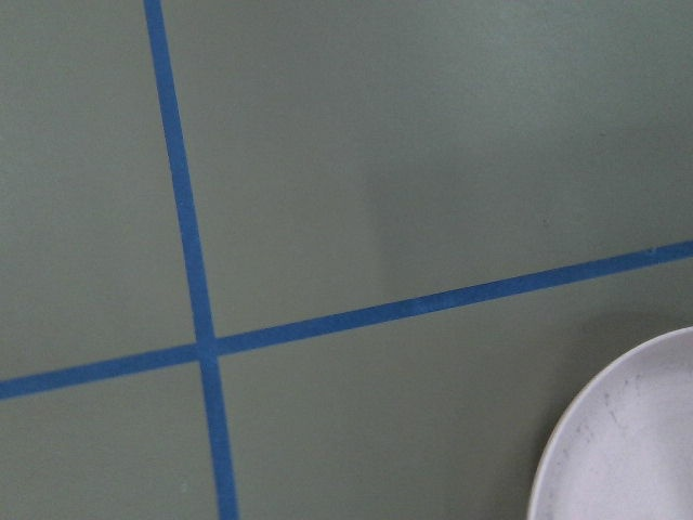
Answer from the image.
- what's the real distance the spot at (272,16) to the spot at (335,51)
In cm, please. Round it. Return JSON.
- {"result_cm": 4}
- What's the distance to the spot at (335,51) from the camera position? In cm, please. Round it. Return JSON.
- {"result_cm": 31}
- Estimate the camera's range to the spot at (391,228). In cm, please. Round it. Return JSON.
- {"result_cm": 29}
- Quick one: depth of the spot at (521,60)? In cm, please. Round it. Return JSON.
- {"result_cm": 32}
- Need to know if the spot at (67,322) is further from the camera than the spot at (670,69). Return JSON.
- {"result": false}
- how far away is the spot at (272,16) from the camera in this shot
In cm, please. Round it. Return JSON.
- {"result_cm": 31}
